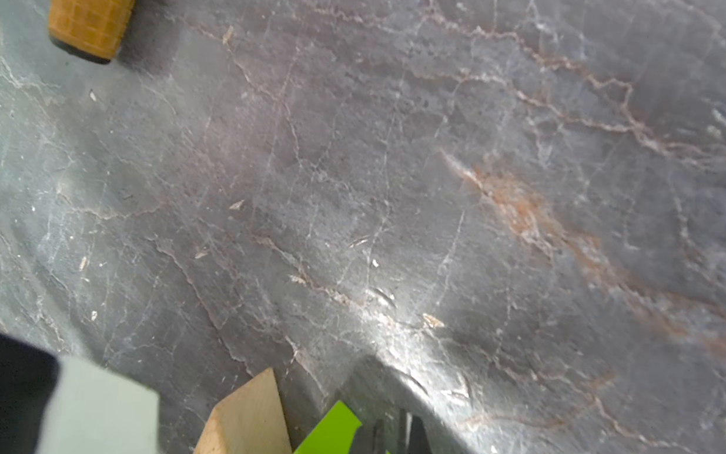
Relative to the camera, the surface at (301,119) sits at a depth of 13 centimeters.
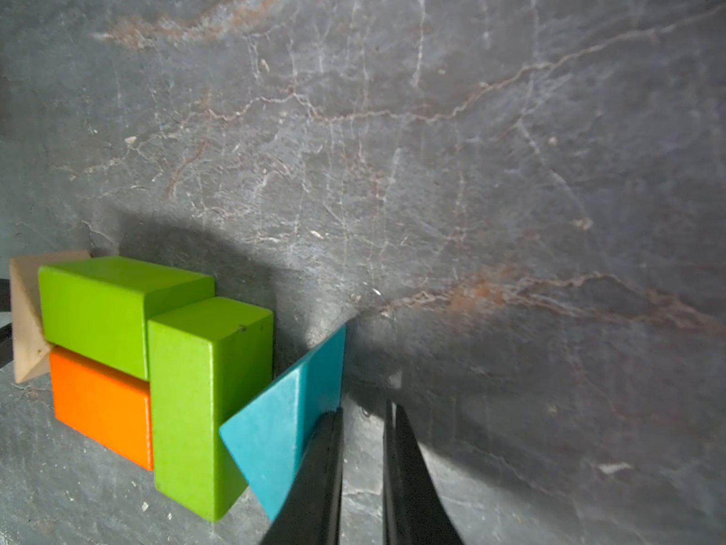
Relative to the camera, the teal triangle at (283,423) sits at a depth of 8 centimeters.
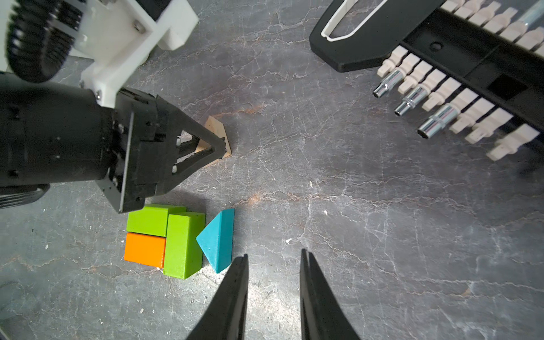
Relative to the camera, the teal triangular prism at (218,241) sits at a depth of 20 centimeters.
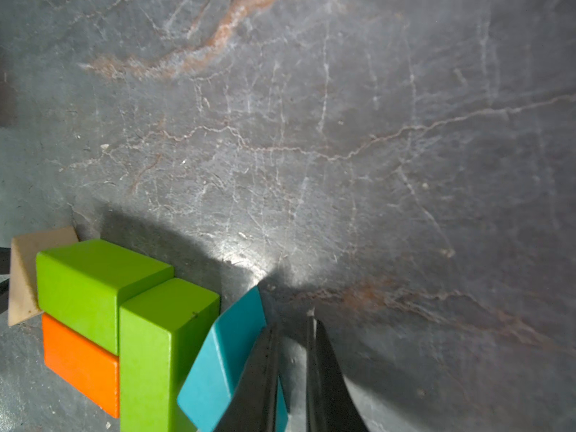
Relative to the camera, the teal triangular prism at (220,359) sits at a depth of 8 centimeters.
